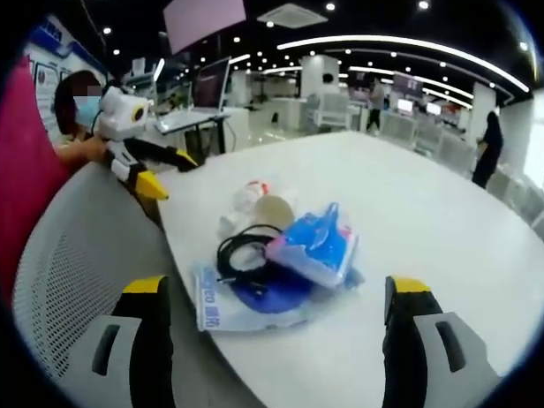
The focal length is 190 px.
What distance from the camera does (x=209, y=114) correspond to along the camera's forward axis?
2.296 feet

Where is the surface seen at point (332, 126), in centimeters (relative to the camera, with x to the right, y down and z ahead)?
(93.0, -118.7, 261.2)

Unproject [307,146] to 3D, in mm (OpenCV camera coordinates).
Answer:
(153, -247, 767)

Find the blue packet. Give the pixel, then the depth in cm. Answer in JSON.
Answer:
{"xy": [318, 242], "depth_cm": 22.3}

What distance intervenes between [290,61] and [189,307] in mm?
5873

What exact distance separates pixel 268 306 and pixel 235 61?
566.1 centimetres

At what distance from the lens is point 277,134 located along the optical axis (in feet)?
12.914

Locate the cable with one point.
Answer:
(242, 249)

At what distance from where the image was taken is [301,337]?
0.174 meters

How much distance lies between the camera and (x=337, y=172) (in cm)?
54.3

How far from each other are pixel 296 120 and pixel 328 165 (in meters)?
3.941

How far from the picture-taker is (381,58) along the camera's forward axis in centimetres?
352.2

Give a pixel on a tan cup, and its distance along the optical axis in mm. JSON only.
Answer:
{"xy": [273, 209], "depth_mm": 309}

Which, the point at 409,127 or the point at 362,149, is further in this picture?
the point at 409,127

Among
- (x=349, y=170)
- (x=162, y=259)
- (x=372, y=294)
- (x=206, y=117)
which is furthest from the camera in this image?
(x=206, y=117)

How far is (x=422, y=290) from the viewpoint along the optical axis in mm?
68

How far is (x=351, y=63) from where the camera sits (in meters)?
4.079

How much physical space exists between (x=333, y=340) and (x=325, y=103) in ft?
9.299

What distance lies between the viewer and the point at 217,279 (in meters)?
0.212

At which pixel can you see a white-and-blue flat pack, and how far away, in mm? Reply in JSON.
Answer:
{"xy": [225, 310], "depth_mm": 193}
